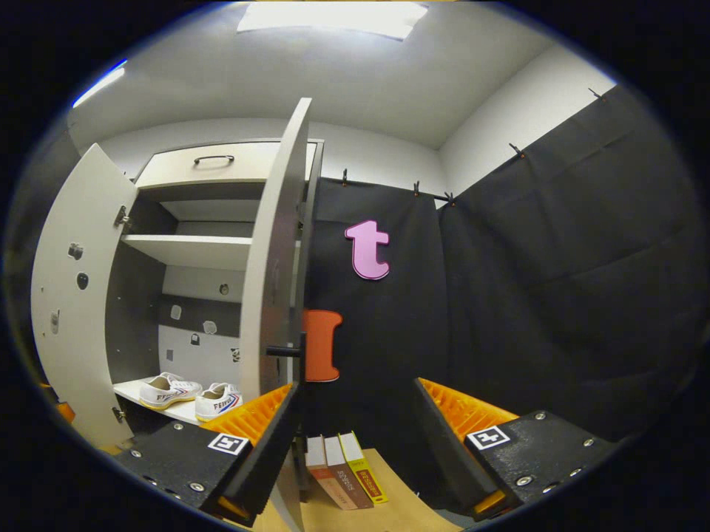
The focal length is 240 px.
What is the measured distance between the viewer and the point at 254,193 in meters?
0.51

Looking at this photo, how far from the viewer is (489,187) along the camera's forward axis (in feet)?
2.54

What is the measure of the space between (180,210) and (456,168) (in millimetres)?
1685

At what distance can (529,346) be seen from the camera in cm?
49.4

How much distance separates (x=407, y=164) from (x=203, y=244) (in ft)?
5.28

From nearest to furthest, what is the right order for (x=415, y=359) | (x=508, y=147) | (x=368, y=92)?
(x=415, y=359) < (x=508, y=147) < (x=368, y=92)

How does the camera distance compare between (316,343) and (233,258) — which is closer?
(233,258)

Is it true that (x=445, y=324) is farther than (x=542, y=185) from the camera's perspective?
Yes

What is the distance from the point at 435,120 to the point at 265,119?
4.642 ft

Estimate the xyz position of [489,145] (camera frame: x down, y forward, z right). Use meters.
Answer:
(-0.873, 1.132, 0.848)

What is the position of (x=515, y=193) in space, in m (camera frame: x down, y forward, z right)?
(-0.290, 0.645, 0.553)

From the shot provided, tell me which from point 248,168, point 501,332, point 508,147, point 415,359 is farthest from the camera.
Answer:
point 508,147

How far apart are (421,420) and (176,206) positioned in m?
0.80

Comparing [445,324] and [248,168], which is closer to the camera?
[248,168]

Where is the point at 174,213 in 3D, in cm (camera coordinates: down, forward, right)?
(-20.3, 59.4, -59.6)

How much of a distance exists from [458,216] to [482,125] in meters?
0.99

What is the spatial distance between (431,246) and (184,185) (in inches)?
35.58

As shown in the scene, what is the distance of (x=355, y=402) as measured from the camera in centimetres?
69.9

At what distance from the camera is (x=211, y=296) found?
0.64 m

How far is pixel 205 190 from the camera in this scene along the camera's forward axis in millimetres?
471

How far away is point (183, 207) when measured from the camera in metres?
0.56

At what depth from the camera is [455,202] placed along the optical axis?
1006 mm

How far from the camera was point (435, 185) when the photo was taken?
1.58 metres
